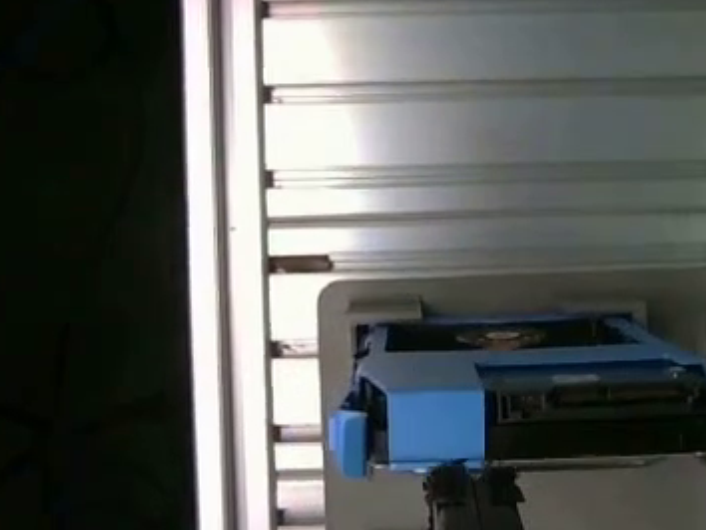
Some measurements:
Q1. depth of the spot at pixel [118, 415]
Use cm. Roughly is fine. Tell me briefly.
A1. The camera is 124 cm from the spot at pixel [118, 415].

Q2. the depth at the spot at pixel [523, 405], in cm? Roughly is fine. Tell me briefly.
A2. The depth is 21 cm.

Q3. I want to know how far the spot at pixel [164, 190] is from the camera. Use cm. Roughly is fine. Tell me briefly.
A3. 120 cm or so.

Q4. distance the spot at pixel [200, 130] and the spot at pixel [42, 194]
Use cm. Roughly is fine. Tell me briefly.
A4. It's about 93 cm.

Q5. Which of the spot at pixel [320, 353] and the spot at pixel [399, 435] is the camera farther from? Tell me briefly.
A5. The spot at pixel [320, 353] is the more distant one.

